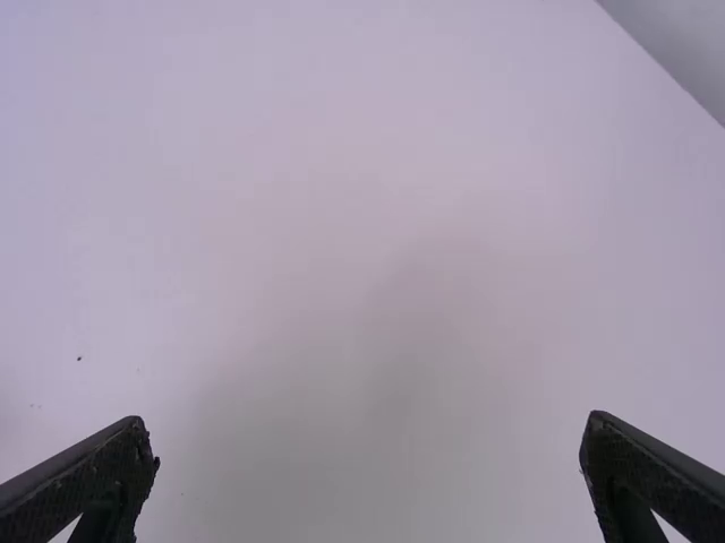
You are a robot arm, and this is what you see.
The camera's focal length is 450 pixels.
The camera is 18.7cm above the table.
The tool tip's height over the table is 8.9cm.
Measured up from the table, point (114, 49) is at 0.0cm.
